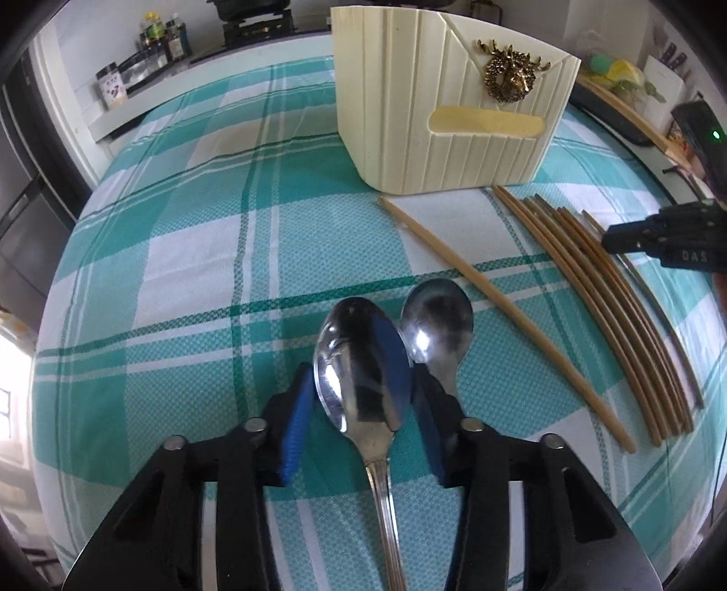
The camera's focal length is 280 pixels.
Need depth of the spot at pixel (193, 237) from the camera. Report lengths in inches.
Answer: Roughly 6.6 in from the viewpoint.
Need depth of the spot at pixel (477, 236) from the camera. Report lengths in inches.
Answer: It's 6.4 in away.
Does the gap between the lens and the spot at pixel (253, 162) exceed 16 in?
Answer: No.
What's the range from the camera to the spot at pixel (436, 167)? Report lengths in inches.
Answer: I'd say 6.4 in.
